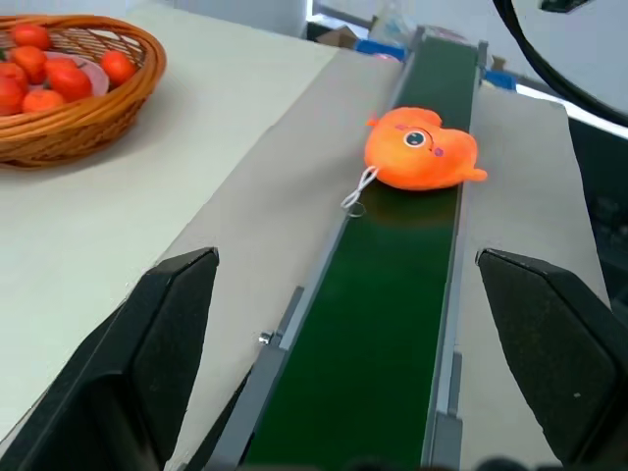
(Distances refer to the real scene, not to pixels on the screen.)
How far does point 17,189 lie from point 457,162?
0.376m

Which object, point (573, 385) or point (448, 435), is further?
point (448, 435)

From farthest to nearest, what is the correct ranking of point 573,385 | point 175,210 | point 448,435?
1. point 175,210
2. point 448,435
3. point 573,385

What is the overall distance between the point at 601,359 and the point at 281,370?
156 millimetres

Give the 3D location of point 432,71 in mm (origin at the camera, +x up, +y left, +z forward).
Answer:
(208, -149, 478)

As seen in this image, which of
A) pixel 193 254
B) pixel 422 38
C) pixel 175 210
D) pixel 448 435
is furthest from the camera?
pixel 422 38

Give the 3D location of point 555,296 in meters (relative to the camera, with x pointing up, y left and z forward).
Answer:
(-0.011, -0.046, 0.072)

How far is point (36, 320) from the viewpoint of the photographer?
0.866ft

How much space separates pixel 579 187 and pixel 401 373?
0.377 meters

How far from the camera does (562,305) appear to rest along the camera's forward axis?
0.070 meters

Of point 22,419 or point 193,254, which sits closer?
point 193,254

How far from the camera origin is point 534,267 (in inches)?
3.15

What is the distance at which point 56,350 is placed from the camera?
25.1 cm

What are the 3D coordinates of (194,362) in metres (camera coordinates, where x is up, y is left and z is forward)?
(-0.027, 0.025, 0.084)

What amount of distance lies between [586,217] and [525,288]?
406 millimetres

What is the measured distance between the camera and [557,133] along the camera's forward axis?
52.5cm

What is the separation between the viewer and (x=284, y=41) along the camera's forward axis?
65.6 centimetres

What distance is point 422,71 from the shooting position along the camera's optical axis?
475 mm

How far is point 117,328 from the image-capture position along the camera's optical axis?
0.209 feet

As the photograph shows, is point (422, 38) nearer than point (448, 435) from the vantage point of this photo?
No

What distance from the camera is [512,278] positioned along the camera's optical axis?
0.087m

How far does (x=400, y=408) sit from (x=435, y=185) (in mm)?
171

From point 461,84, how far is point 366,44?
1.804 feet
